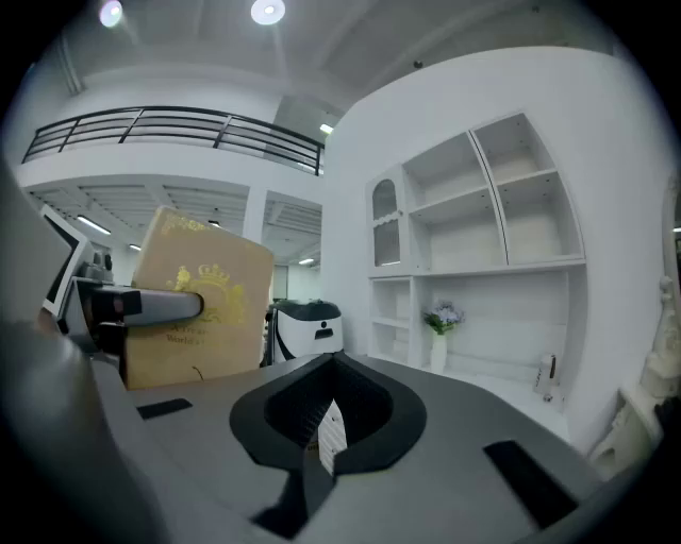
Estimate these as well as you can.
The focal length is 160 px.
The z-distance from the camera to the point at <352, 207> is 156.3 cm.
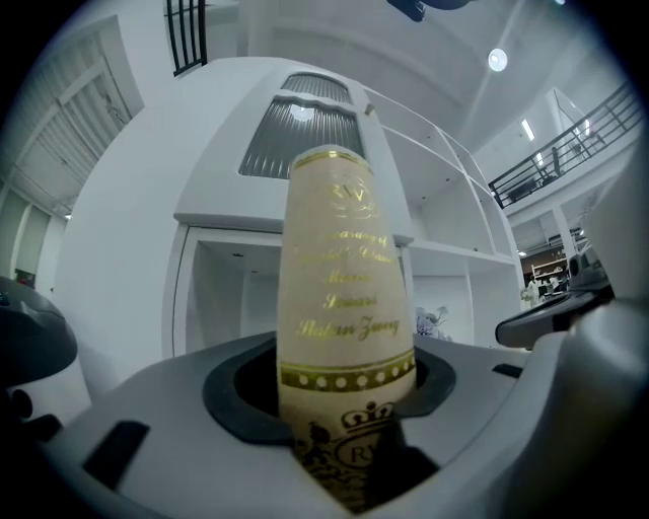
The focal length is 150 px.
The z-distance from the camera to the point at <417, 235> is 54.0 cm.
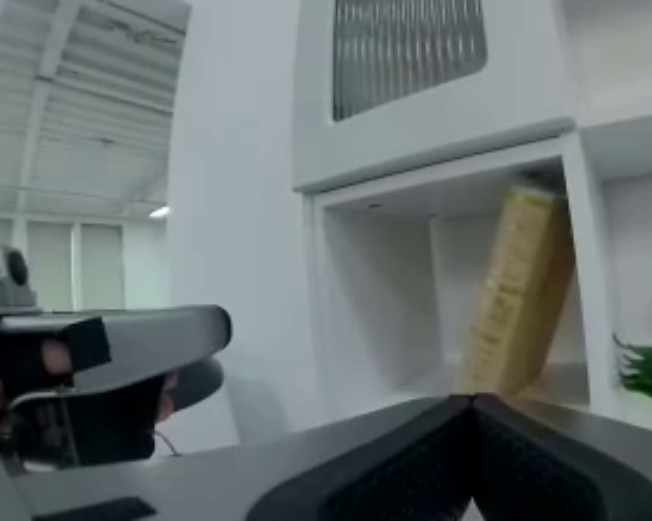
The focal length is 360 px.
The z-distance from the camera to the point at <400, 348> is 46.9 cm.
